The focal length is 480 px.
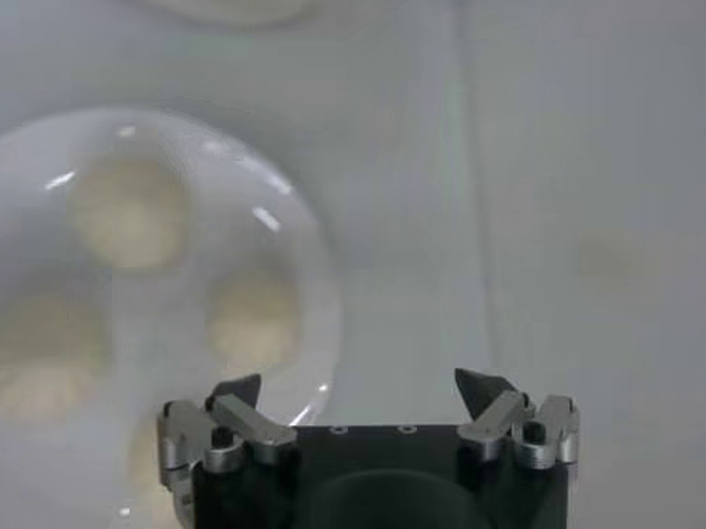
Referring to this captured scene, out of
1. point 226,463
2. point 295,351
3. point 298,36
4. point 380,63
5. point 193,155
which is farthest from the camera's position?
point 380,63

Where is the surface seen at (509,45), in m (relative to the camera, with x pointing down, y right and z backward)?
(-0.237, 0.169, -0.518)

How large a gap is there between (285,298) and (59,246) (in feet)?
0.593

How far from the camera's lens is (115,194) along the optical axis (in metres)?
0.357

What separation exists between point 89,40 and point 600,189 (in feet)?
1.507

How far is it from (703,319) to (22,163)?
53.0 cm

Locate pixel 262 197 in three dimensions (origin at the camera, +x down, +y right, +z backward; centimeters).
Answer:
(-5.7, -7.8, -40.8)

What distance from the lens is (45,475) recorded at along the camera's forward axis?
12.47 inches

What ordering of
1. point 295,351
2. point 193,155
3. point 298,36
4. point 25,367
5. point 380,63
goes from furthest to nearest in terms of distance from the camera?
point 380,63 > point 298,36 > point 295,351 > point 193,155 > point 25,367

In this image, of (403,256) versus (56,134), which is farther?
(403,256)

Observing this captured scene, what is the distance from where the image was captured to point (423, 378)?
1.686 ft

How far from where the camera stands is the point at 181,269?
0.381 m

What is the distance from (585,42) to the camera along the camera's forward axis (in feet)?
1.480

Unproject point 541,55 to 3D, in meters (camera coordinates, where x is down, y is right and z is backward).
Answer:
(-0.213, 0.192, -0.489)

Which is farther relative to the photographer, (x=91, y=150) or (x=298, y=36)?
(x=298, y=36)

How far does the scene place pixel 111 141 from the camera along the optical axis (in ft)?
1.150

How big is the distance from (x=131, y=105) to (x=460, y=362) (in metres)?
0.420

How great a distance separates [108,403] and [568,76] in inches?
19.68

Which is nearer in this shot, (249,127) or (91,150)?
(91,150)

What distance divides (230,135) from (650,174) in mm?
367

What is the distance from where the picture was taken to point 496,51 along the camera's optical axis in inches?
20.98

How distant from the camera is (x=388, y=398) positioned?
0.487 metres

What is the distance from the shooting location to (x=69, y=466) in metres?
0.326
